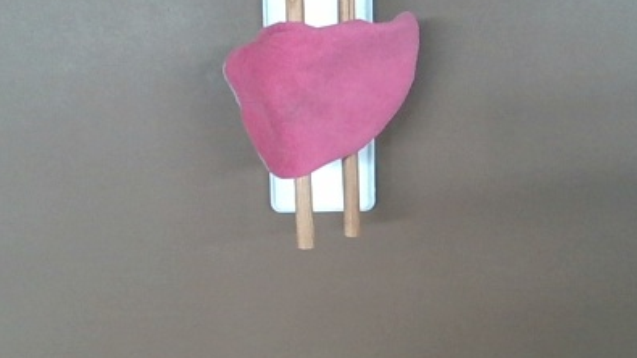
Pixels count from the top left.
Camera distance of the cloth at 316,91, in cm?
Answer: Approximately 49.3 cm.
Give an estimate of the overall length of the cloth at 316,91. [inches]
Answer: Approximately 6.3 in.
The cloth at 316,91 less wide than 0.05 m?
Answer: No.
